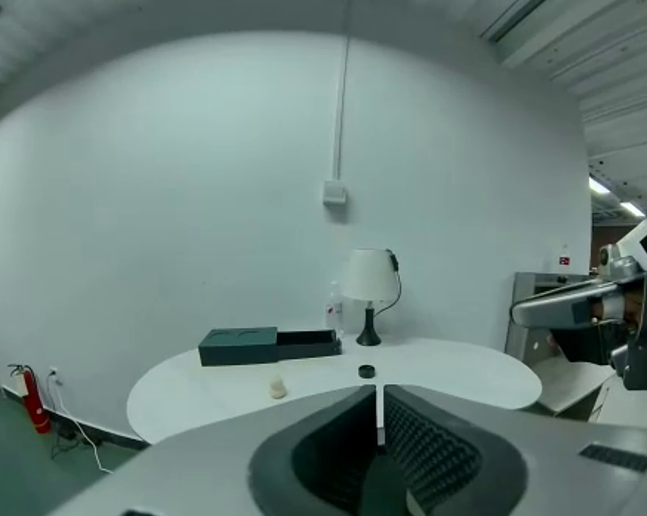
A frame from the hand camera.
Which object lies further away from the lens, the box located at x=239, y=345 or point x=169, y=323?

Point x=169, y=323

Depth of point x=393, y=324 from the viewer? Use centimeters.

Approximately 88.1 centimeters

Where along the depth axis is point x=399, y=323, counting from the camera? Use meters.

Approximately 0.881 meters

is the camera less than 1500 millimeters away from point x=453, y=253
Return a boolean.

True

